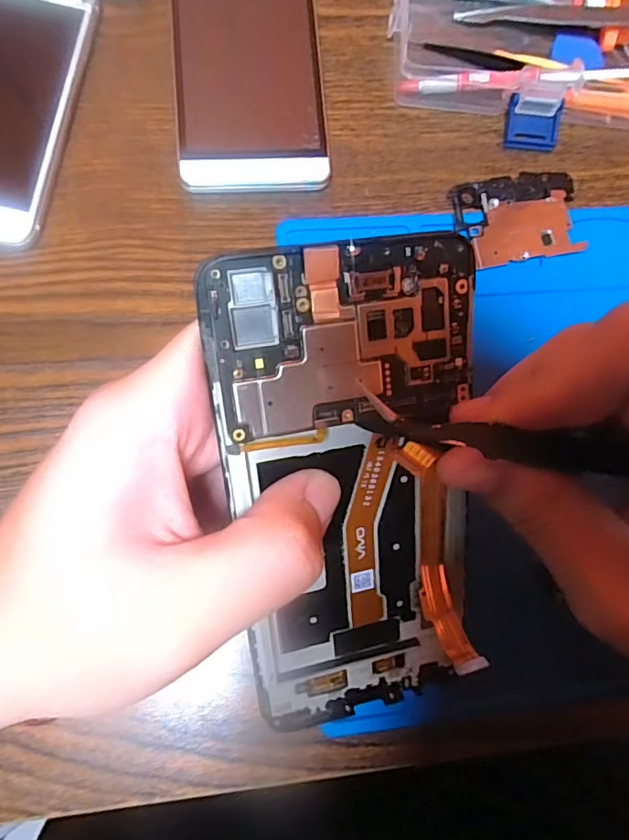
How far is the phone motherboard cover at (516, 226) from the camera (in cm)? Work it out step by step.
Opposite edges: (454, 221), (573, 198)
Actual size ≈ 6.0 cm
Size in the image = √((573 − 454)² + (221 − 198)²) = 121 px
Focal length ≈ 530 px
Depth = focal length × actual size / size in the image = 530 × 6.0 / 121 = 26.3 cm
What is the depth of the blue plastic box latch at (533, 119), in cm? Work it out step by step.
Opposite edges: (536, 97), (528, 151)
Actual size ≈ 2.8 cm
Size in the image = √((536 − 528)² + (151 − 97)²) = 55 px
Depth = focal length × actual size / size in the image = 530 × 2.8 / 55 = 27.0 cm
